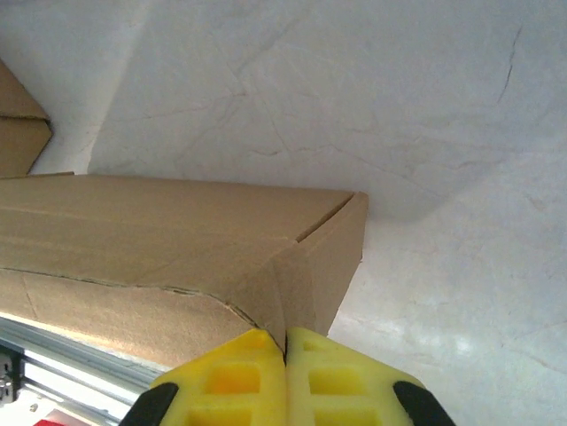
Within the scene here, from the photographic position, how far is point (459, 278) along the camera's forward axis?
0.249 metres

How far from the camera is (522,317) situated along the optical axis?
23.9 centimetres

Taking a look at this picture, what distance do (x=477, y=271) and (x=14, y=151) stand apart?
1.386 ft

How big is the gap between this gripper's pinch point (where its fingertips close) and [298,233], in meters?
0.058

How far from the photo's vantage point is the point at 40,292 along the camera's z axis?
115mm

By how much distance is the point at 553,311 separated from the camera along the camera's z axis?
0.232 metres

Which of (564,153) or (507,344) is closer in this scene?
(564,153)

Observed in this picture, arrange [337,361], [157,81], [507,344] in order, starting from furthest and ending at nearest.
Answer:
[157,81] > [507,344] > [337,361]

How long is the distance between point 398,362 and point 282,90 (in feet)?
0.759

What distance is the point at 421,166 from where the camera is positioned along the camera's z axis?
246 millimetres

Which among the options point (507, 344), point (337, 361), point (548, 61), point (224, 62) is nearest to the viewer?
point (337, 361)

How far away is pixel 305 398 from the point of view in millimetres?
59

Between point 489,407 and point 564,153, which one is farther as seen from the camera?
point 489,407

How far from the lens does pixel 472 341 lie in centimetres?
25.2

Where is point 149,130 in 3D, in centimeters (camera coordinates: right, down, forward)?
(-11.9, -7.6, 31.7)

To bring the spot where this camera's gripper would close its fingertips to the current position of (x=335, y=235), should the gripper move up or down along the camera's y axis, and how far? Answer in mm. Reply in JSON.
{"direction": "up", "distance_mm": 25}

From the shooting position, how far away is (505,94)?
0.730ft

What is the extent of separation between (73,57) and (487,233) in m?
0.391

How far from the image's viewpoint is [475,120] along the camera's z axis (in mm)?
230

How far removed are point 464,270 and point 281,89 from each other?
191mm

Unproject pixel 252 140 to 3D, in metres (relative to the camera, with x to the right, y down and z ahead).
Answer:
(-0.022, -0.060, 0.285)

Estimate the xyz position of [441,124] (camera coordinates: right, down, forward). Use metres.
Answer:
(0.111, -0.061, 0.237)

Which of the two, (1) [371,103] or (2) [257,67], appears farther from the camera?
(2) [257,67]

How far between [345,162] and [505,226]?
118mm

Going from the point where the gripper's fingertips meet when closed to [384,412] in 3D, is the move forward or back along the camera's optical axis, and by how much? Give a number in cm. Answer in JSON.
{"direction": "back", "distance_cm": 3.7}

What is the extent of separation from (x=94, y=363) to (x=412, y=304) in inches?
13.78

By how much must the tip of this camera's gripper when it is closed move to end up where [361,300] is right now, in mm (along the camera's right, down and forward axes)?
(63, 33, 183)
